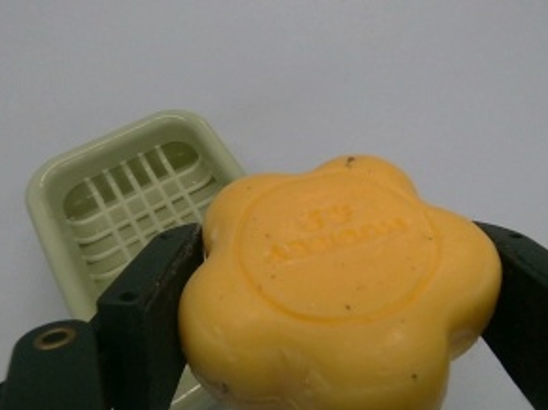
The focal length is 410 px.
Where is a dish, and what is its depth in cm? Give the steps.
Position in the image: (118, 203)
Edge pixels: (48, 258), (202, 122)
Size in pixels = sqrt((202 - 48)^2 + (258 - 122)^2) = 205 px
Real size: about 8.7 cm
Depth = focal length * real size / size in pixels = 410 * 8.7 / 205 = 17.4 cm
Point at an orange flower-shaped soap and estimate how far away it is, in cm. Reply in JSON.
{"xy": [344, 291], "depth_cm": 6.8}
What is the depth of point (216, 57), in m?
0.255
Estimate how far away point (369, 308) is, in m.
0.066
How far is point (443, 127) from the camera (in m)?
0.238
